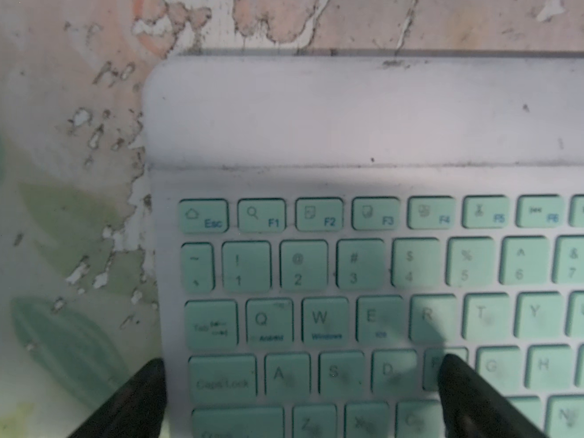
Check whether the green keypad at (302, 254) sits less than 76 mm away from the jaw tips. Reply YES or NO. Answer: YES.
